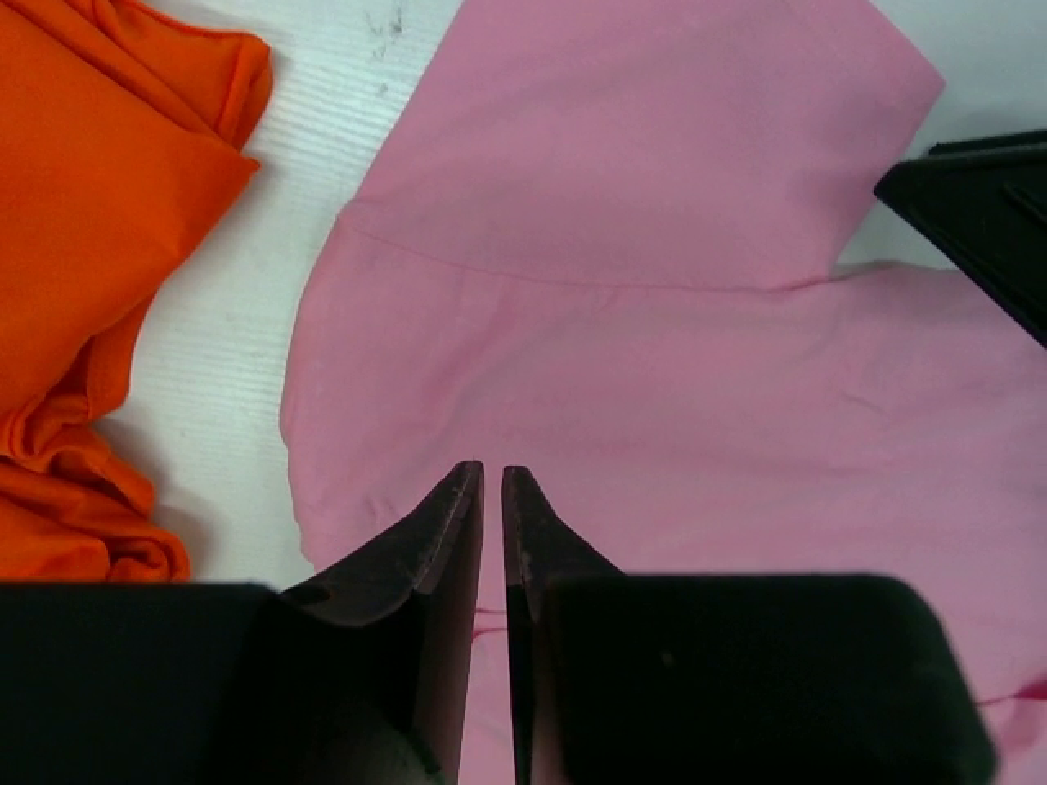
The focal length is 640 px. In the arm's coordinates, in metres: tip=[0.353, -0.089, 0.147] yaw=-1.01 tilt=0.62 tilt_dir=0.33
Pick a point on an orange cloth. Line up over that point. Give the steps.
Orange cloth: at (133, 107)
Where the gripper would land: (457, 357)
Gap right in the picture ≈ -0.099 m
Gap up in the picture ≈ 0.091 m
Picture right, in the arm's axes = (cos(yaw), sin(yaw)) = (cos(-1.01), sin(-1.01)) = (0.532, -0.847)
Picture up, in the arm's axes = (-sin(yaw), cos(yaw)) = (0.847, 0.532)
Move = gap right * picture right + gap up * picture up = -0.099 * (0.532, -0.847) + 0.091 * (0.847, 0.532) = (0.024, 0.132) m
Goal = tip + move = (0.353, -0.089) + (0.024, 0.132) = (0.377, 0.043) m
Length of the move = sqrt(0.024^2 + 0.132^2) = 0.134 m
Lined up already (within 0.02 m)? 0.134 >= 0.02, so no
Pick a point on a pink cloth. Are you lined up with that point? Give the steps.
Pink cloth: at (573, 282)
Where the gripper would land: (457, 357)
Gap right in the picture ≈ 0.049 m
Gap up in the picture ≈ 0.032 m
Picture right, in the arm's axes = (cos(yaw), sin(yaw)) = (cos(-1.01), sin(-1.01)) = (0.532, -0.847)
Picture up, in the arm's axes = (-sin(yaw), cos(yaw)) = (0.847, 0.532)
Move = gap right * picture right + gap up * picture up = 0.049 * (0.532, -0.847) + 0.032 * (0.847, 0.532) = (0.053, -0.024) m
Goal = tip + move = (0.353, -0.089) + (0.053, -0.024) = (0.406, -0.113) m
Length of the move = sqrt(0.053^2 + (-0.024)^2) = 0.058 m
Lined up (within 0.02 m)? 0.058 >= 0.02, so no
